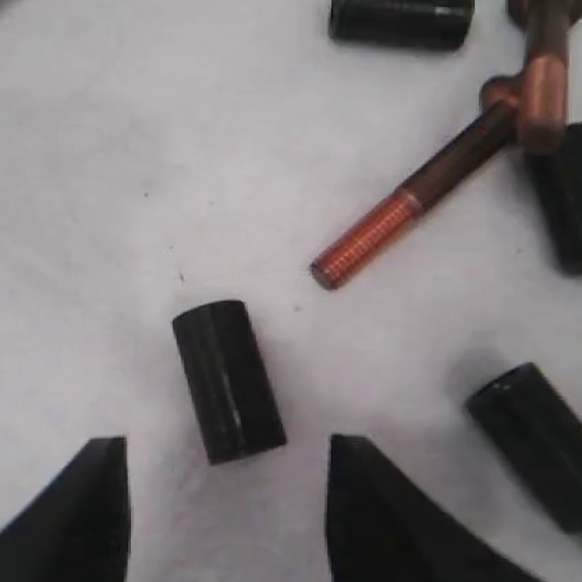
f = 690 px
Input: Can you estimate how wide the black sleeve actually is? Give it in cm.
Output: 1.8
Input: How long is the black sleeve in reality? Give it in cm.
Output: 3.6
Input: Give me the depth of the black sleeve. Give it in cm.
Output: 15.5
